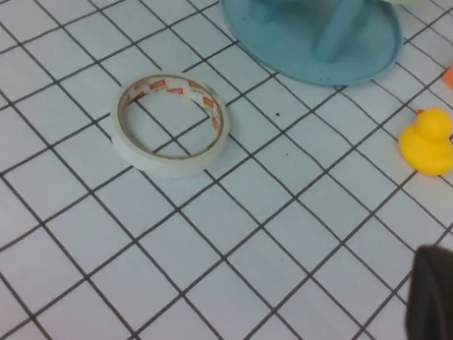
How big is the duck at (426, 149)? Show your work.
Actual span ≈ 5.5 cm
Opposite edges: (422, 110), (429, 175)
Span in the image = sqrt((429 - 422)^2 + (175 - 110)^2) = 65 px
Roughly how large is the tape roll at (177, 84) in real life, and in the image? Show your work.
Actual span ≈ 9.2 cm
Opposite edges: (113, 125), (229, 125)
Span in the image = 229 - 113 = 116 px
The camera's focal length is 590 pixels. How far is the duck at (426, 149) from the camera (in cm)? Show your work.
Depth = focal length * actual span / span in the image = 590 * 5.5 / 65 = 49.9 cm
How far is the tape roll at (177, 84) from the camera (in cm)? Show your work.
Depth = focal length * actual span / span in the image = 590 * 9.2 / 116 = 46.8 cm
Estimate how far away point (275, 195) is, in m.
0.46
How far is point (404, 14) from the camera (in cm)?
64.6
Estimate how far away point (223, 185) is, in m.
0.46
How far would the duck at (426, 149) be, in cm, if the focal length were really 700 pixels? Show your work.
Depth = focal length * actual span / span in the image = 700 * 5.5 / 65 = 59.2 cm
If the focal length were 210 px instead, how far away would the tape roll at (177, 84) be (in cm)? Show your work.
Depth = focal length * actual span / span in the image = 210 * 9.2 / 116 = 16.7 cm
